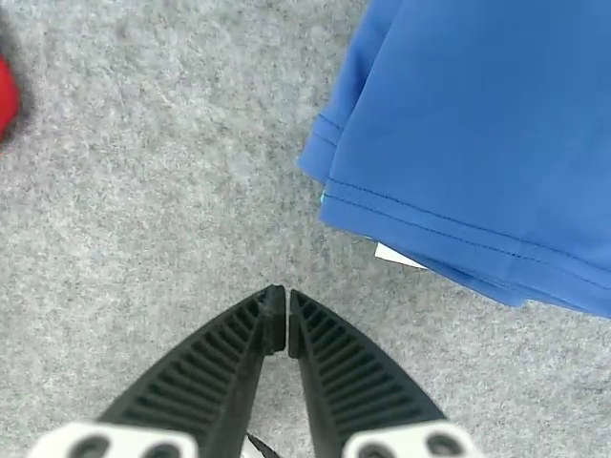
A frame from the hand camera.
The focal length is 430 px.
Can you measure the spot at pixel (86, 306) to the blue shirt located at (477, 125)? Best guess: 23.2 cm.
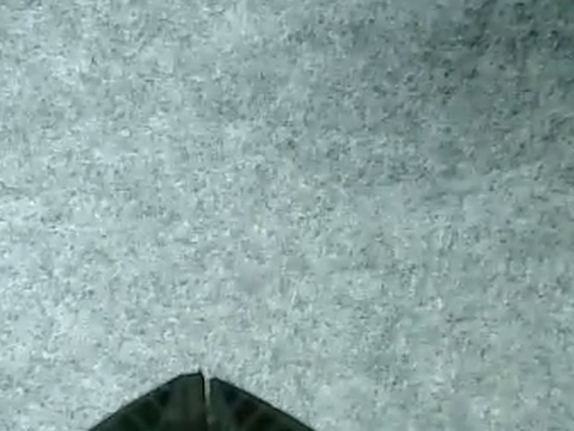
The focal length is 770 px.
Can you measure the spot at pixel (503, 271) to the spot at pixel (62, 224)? Best guess: 13.2 cm.
